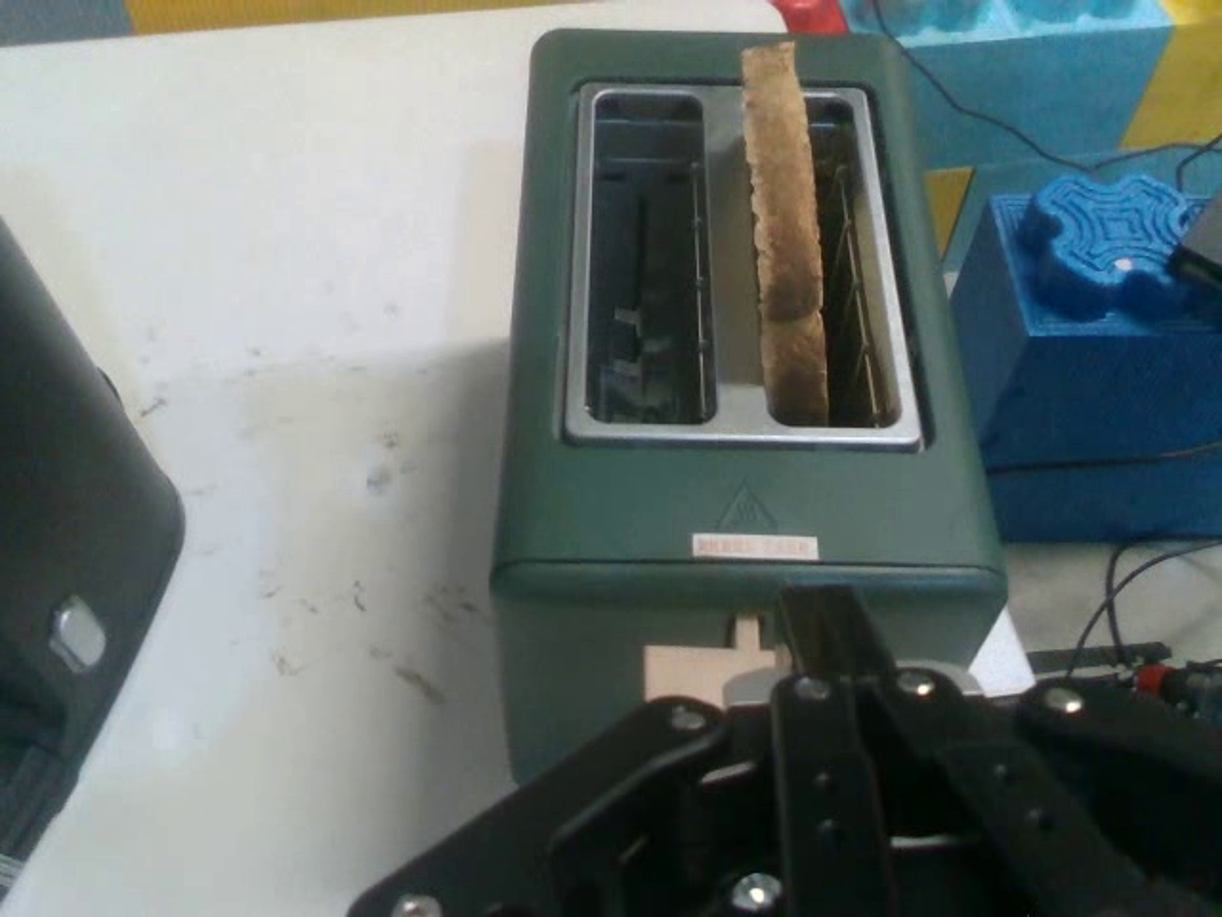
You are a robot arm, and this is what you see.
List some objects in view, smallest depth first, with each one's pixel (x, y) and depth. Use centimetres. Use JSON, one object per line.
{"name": "toasted bread slice", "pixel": [779, 157], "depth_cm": 28.2}
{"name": "green toaster", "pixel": [652, 493], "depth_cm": 28.5}
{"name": "blue plastic block", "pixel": [1079, 344], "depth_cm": 85.9}

